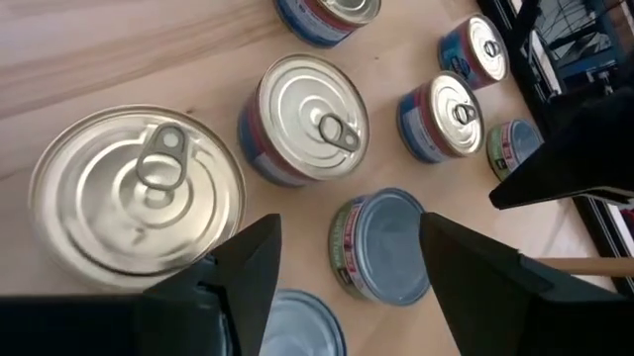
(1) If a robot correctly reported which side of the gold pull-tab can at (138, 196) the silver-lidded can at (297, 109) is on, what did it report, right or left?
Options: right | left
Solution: right
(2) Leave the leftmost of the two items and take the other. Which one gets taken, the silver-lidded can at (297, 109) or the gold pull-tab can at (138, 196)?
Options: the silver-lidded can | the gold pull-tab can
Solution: the silver-lidded can
